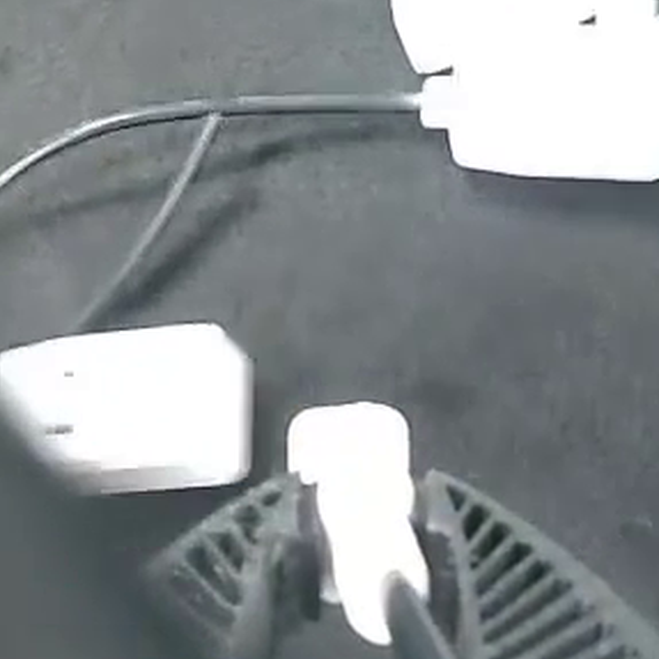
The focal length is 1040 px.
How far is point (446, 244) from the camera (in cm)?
22.1
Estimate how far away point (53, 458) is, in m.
0.203
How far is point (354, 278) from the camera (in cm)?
22.0
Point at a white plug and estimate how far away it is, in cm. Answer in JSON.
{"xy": [143, 409], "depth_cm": 20.6}
